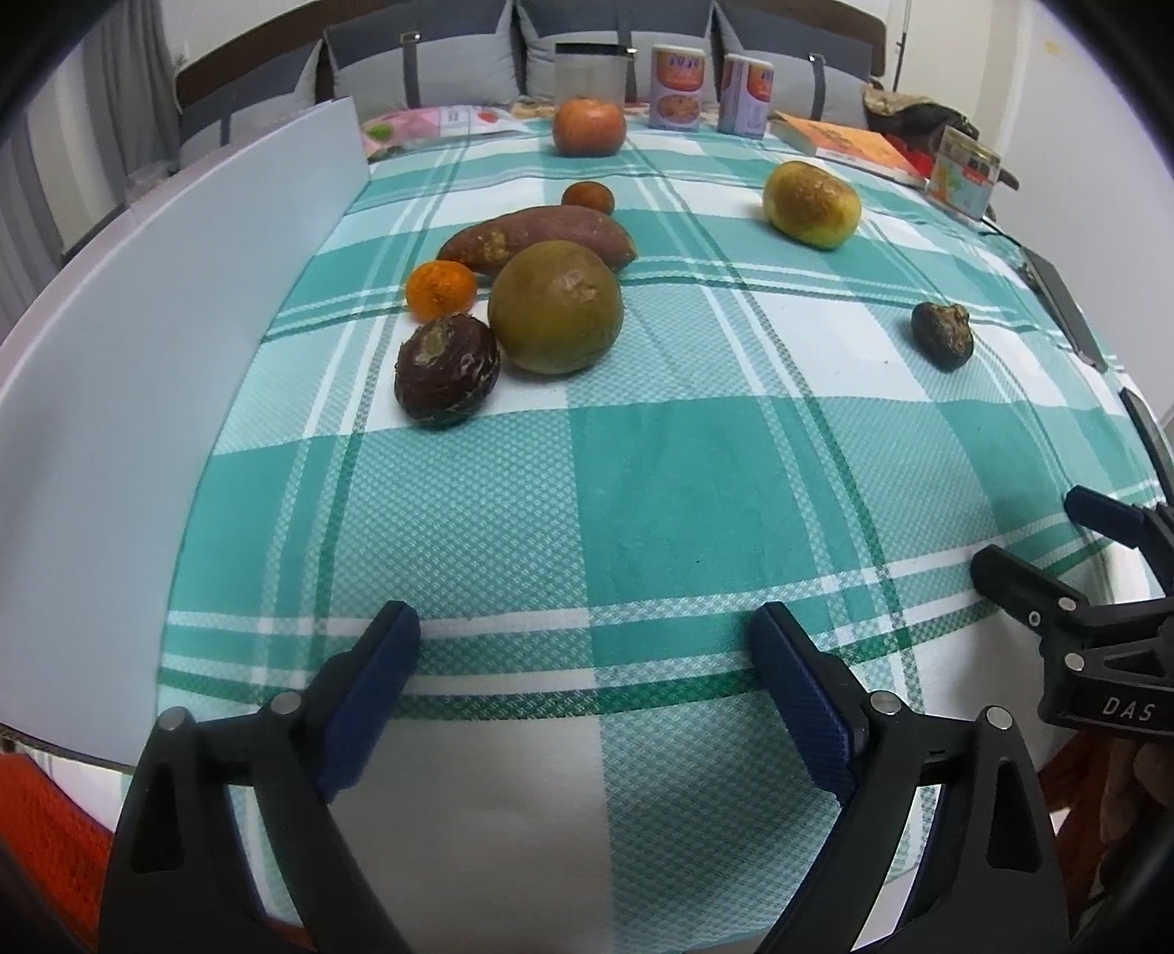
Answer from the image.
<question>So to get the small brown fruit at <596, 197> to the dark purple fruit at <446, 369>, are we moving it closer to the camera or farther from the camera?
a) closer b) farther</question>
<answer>a)</answer>
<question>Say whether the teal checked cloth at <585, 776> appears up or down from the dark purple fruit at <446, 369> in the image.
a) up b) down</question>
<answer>b)</answer>
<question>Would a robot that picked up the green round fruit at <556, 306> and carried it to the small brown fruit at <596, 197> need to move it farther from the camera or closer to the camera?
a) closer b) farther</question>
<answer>b)</answer>
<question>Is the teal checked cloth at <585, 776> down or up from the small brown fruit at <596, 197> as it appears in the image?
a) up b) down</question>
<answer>b)</answer>
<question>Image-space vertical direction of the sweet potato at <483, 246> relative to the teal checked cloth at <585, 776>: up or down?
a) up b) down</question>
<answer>a)</answer>
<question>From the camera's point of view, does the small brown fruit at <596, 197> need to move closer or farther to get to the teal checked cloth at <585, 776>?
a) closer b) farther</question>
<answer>a)</answer>
